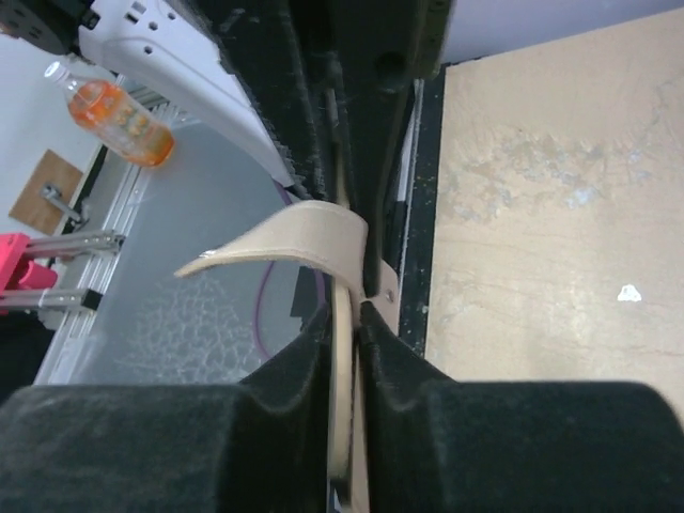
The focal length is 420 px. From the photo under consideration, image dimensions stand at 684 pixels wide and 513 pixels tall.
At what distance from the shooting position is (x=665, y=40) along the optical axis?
451 millimetres

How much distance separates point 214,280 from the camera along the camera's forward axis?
1.925ft

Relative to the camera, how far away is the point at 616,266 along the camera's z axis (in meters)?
0.38

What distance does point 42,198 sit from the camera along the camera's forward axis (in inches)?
89.77

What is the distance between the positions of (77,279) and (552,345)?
76.1cm

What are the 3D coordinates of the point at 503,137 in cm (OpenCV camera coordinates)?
(18.1, -14.6, 48.9)

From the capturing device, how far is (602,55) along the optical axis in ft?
1.57

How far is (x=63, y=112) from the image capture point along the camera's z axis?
239.1 centimetres

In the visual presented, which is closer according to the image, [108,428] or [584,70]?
[108,428]

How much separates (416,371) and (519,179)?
1.399ft

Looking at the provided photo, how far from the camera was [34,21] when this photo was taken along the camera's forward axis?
0.28m

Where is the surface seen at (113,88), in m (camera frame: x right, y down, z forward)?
(-0.379, -0.280, 0.668)

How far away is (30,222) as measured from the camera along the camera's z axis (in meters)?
2.22

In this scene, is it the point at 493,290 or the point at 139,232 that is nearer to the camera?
the point at 493,290

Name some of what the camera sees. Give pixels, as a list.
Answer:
- tan cover [342,428]

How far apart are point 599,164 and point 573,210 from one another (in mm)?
58

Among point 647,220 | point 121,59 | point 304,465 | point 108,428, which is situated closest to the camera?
point 108,428

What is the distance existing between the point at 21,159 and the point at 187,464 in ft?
9.27
